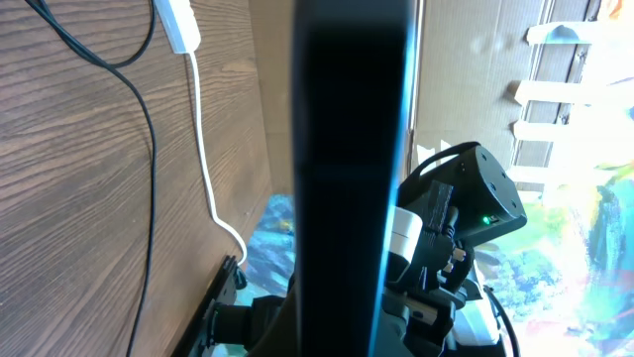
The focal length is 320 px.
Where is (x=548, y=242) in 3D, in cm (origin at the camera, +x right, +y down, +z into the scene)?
(77.4, 21.3, 107.2)

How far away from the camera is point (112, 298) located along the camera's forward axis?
1.189ft

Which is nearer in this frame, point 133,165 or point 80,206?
point 80,206

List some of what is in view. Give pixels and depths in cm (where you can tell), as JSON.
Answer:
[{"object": "cable", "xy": [153, 198]}, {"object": "phone", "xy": [346, 149], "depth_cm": 4.4}, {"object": "cord", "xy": [201, 150]}]

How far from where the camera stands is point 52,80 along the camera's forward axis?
29.0cm

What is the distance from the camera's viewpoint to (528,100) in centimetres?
88.4

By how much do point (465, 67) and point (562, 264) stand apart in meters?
0.78

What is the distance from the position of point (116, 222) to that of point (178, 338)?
235 millimetres

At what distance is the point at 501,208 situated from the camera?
21.2cm

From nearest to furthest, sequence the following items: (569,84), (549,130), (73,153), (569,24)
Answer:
(73,153)
(569,24)
(569,84)
(549,130)

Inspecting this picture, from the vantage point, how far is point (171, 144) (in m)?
0.48

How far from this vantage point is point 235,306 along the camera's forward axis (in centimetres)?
55.7

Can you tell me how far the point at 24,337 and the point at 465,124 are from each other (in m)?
0.98

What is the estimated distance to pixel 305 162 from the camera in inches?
1.75

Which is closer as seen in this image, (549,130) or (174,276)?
(174,276)

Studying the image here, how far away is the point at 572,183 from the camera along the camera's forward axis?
98.0 cm

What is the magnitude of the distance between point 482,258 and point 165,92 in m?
1.10

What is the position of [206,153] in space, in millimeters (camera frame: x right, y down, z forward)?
(-205, -48, 592)
